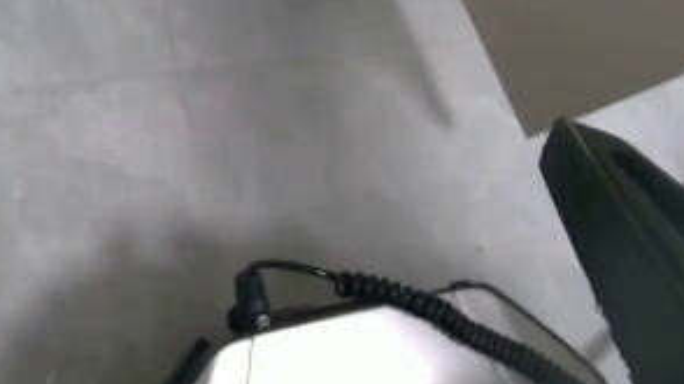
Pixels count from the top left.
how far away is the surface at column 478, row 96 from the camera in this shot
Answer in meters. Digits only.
0.971
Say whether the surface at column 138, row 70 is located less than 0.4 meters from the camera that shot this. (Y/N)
N
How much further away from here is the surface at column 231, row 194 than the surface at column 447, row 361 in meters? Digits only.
0.216
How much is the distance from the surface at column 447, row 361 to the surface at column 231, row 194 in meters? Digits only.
0.321
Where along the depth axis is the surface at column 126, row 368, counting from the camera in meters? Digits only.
0.737
